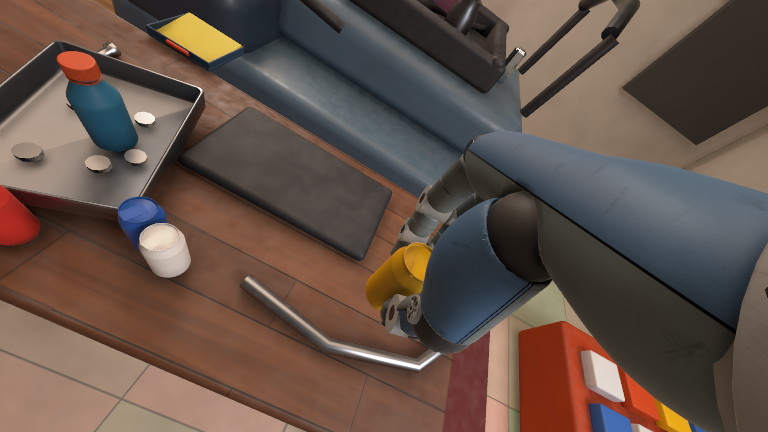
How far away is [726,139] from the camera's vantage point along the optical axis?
8.573 ft

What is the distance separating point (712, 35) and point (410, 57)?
8.545 feet

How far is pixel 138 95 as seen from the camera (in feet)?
1.513

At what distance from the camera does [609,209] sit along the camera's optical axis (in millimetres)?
76

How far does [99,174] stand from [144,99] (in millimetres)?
161

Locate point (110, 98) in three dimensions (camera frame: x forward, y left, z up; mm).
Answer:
(349, 352, 151)

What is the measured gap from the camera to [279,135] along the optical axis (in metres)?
0.558

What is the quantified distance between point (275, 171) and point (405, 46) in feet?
3.823

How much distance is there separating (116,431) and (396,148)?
1414mm

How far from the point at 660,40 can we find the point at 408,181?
8.867 ft

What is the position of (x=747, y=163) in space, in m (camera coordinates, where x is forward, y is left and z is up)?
(2.424, -3.250, 0.469)

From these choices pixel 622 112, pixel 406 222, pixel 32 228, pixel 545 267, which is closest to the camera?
pixel 545 267

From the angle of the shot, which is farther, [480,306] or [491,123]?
[491,123]

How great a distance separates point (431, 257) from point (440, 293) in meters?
0.018

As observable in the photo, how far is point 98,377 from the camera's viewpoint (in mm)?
834

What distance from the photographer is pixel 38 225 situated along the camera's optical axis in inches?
13.05

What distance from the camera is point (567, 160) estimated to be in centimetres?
10.2

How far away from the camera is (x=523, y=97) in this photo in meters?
2.889

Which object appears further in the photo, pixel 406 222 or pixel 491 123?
pixel 491 123

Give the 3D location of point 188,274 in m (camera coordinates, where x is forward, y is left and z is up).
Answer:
(0.385, 0.278, -0.083)

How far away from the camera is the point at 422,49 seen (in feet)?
4.467

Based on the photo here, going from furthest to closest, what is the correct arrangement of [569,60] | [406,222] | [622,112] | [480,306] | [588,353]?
[622,112]
[569,60]
[588,353]
[406,222]
[480,306]

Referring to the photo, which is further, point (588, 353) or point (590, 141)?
point (590, 141)
